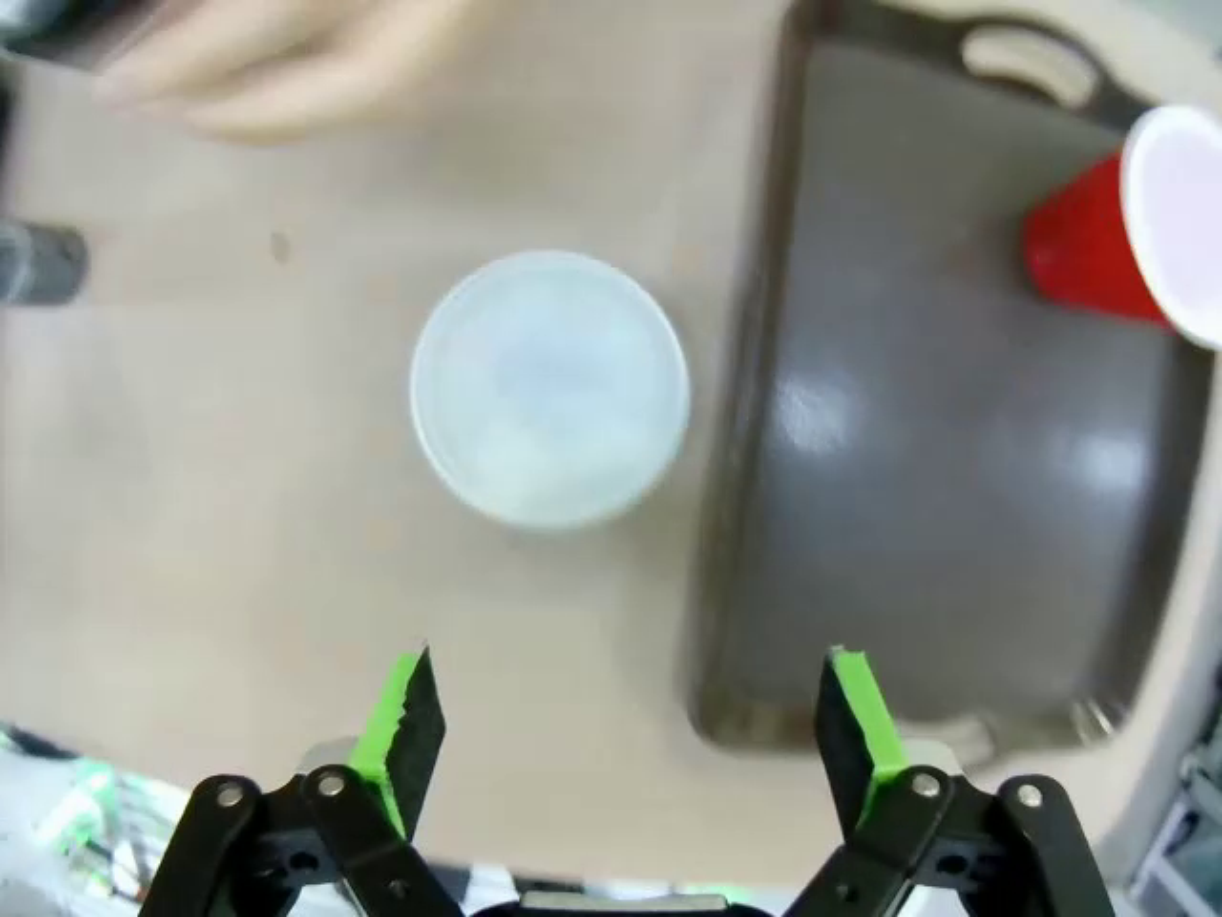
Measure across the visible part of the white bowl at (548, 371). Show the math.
Actual size ≈ 12.3 cm
Edge pixels: (550, 253), (550, 528)
Size in the image = 528 - 253 = 275 px
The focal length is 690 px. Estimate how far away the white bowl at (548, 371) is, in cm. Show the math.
Distance = focal length * actual size / size in the image = 690 * 12.3 / 275 = 30.9 cm
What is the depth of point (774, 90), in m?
0.29
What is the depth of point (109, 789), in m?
0.53
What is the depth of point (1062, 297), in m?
0.29
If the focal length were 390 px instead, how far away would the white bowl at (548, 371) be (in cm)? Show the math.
Distance = focal length * actual size / size in the image = 390 * 12.3 / 275 = 17.4 cm
